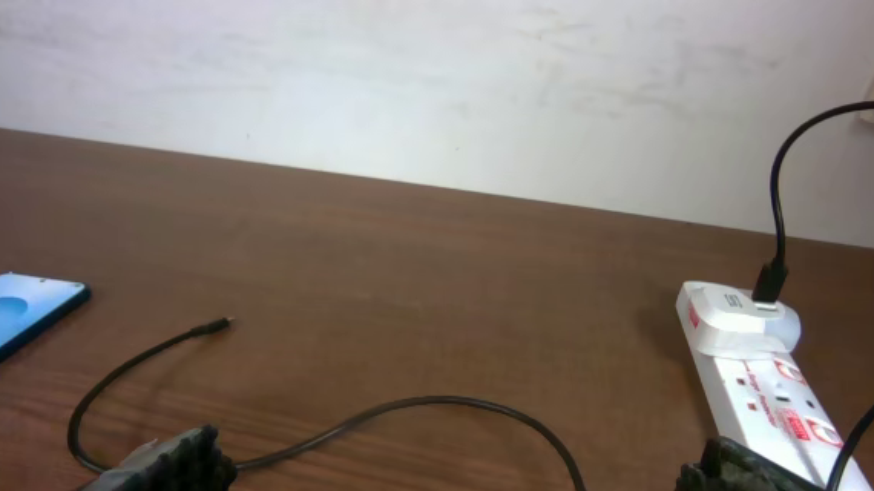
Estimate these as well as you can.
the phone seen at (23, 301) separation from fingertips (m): 0.408
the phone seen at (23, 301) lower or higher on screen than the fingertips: higher
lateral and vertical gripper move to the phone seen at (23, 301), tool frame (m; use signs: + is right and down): -0.317, 0.093
